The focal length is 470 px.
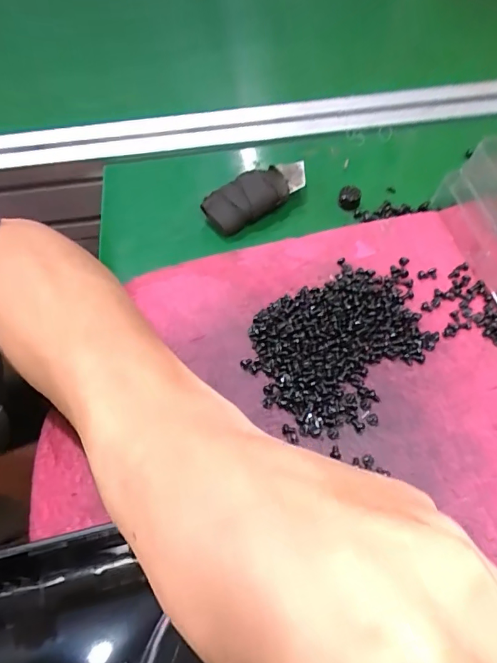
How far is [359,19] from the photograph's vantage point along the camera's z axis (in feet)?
3.513

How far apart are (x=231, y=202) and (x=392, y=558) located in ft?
0.790

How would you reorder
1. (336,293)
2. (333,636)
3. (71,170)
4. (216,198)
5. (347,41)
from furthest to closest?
(347,41), (71,170), (216,198), (336,293), (333,636)

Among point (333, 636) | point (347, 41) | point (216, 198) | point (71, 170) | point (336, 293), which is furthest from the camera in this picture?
point (347, 41)

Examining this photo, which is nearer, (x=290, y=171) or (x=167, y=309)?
(x=167, y=309)

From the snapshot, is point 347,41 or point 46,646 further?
point 347,41

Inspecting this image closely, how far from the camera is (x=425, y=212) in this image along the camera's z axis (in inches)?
11.75

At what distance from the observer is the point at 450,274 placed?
0.267 m

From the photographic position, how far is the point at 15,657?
6.89 inches

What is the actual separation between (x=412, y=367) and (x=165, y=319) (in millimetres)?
135

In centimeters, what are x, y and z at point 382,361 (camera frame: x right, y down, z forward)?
(7.0, 1.6, 24.3)

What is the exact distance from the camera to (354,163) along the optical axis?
32.8cm

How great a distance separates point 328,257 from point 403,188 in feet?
0.283

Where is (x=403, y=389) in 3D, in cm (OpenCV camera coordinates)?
(7.9, 2.9, 23.7)

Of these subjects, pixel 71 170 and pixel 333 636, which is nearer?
pixel 333 636

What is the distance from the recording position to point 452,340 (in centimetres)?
24.8

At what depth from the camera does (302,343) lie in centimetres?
23.9

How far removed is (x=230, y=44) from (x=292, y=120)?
567 millimetres

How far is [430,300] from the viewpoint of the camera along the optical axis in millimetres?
261

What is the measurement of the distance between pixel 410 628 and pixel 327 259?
214 mm

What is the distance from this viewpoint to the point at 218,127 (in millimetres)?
361

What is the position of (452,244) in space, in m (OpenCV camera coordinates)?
(0.124, -0.053, 0.282)

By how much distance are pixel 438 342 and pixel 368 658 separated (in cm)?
18.6
